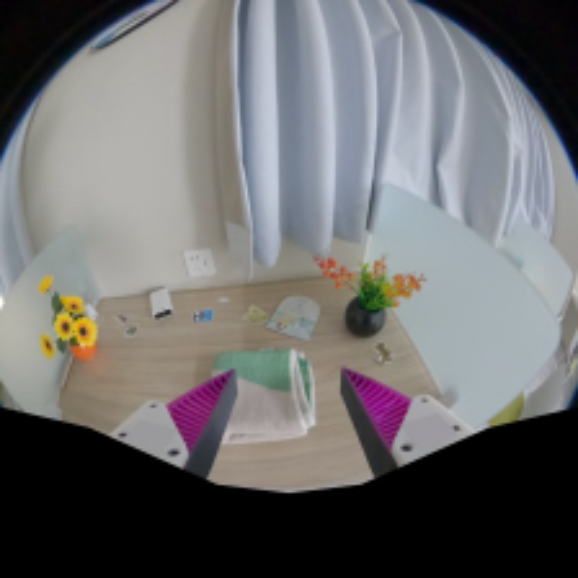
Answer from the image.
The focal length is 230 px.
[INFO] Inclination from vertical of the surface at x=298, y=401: 88°
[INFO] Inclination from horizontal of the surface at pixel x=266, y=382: 40°
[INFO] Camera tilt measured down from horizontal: 38°
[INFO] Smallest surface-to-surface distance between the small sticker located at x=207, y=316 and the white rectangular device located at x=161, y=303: 6.5cm
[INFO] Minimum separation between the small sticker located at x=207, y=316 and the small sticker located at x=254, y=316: 8.2cm
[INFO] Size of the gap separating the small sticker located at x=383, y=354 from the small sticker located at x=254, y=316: 28.1cm
